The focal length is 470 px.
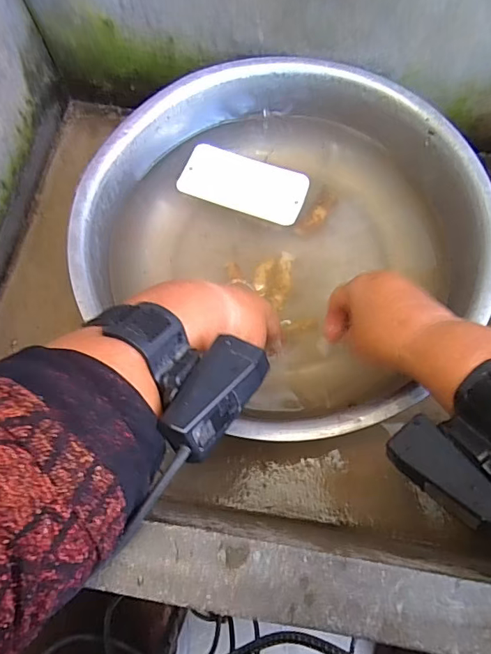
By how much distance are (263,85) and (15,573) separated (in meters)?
0.48

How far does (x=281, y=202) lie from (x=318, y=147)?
92mm

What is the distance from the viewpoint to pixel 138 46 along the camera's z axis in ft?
1.67

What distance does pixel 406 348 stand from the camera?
31.1 cm

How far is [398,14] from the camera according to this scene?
16.82 inches

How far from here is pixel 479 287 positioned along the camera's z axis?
41.0 centimetres

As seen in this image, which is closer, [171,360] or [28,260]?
[171,360]

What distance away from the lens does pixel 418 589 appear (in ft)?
0.77

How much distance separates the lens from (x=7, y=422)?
19.2 cm

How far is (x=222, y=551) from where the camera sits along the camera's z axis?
240 millimetres

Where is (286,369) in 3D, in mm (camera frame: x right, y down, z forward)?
(42, 45, 486)

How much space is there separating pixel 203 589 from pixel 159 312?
14.7 centimetres

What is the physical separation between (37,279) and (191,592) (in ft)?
1.35

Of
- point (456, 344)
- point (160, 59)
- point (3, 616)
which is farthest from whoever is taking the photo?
point (160, 59)

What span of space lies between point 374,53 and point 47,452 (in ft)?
1.56

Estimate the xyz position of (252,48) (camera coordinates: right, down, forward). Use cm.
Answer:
(0.8, -28.9, 48.6)

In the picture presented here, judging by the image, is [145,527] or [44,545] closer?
[44,545]

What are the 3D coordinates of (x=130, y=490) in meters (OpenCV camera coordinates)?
(-0.055, 0.079, 0.225)

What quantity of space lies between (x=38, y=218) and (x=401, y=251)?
16.35 inches

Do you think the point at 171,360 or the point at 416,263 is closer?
the point at 171,360

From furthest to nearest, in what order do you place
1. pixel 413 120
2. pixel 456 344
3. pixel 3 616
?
pixel 413 120, pixel 456 344, pixel 3 616

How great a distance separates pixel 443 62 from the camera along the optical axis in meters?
0.46

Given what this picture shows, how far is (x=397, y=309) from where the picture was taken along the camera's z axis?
0.33 meters
